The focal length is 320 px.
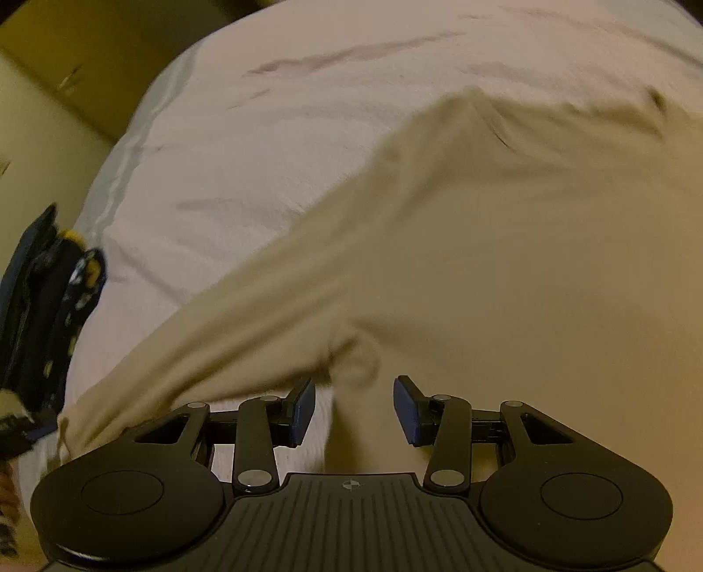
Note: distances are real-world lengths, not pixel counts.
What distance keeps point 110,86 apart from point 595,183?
2.235m

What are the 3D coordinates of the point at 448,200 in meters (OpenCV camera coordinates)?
(0.068, -0.069, 0.205)

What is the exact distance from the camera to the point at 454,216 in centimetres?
19.9

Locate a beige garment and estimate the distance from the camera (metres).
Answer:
[505,247], 0.176 metres

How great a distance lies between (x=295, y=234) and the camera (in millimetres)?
252

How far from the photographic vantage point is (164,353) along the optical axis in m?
0.257

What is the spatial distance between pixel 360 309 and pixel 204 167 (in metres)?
0.320

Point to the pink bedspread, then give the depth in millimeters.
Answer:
(286, 132), 325 millimeters

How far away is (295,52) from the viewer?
1.350 ft

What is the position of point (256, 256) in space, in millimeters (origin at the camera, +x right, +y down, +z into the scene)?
(-73, -40, 262)

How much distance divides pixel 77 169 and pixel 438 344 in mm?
1982

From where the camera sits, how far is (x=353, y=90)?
30.7 cm

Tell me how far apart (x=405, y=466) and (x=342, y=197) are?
0.193 metres

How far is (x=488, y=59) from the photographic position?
24.8cm

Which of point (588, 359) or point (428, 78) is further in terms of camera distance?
point (428, 78)

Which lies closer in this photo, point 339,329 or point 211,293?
point 339,329

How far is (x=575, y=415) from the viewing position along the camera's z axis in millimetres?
124

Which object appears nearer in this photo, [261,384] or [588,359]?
[588,359]

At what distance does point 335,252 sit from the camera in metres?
0.225
